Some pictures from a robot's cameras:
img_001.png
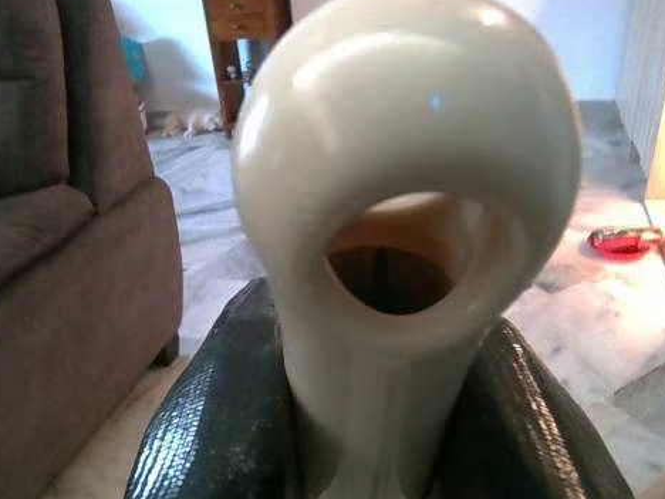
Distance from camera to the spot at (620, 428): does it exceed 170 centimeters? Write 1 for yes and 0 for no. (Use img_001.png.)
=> 0
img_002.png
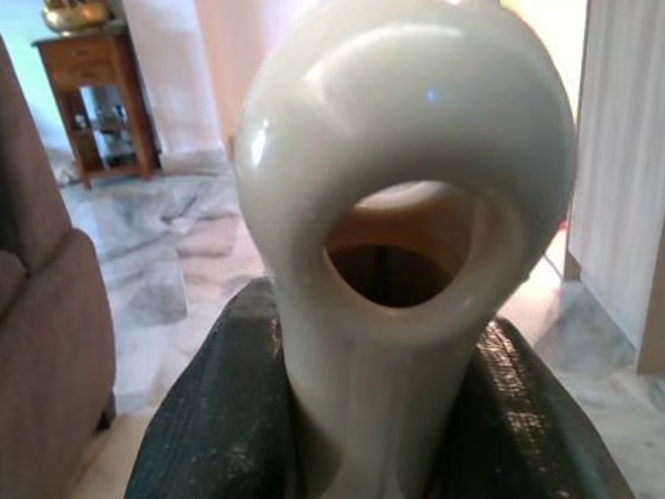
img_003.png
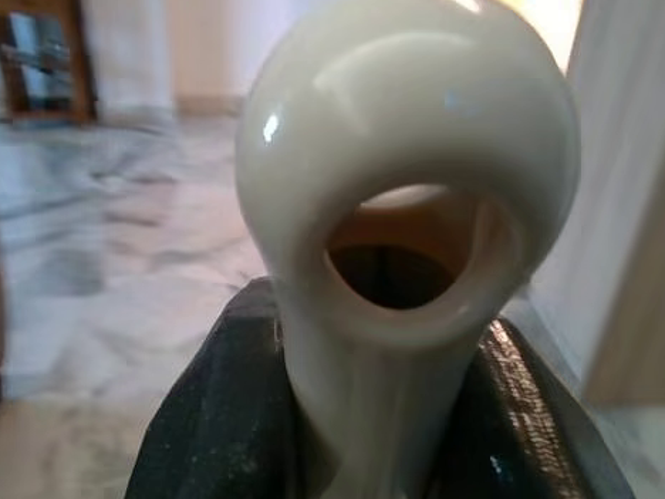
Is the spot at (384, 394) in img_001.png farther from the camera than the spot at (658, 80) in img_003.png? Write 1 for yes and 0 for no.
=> 0
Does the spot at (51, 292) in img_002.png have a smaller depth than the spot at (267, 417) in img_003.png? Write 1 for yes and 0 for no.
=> 0
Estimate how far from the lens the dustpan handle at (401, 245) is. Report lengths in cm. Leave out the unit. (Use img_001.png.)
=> 6.3
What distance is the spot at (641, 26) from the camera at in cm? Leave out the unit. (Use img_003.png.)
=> 98.6
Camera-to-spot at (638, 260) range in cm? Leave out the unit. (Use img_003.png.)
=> 98.1
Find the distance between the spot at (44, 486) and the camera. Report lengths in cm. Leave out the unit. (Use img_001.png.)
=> 93.5
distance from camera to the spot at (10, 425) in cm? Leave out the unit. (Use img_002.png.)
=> 80.9
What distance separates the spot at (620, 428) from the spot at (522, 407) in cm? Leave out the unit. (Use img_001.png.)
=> 116.1
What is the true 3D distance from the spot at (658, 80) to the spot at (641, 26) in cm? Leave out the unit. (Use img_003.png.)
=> 11.5
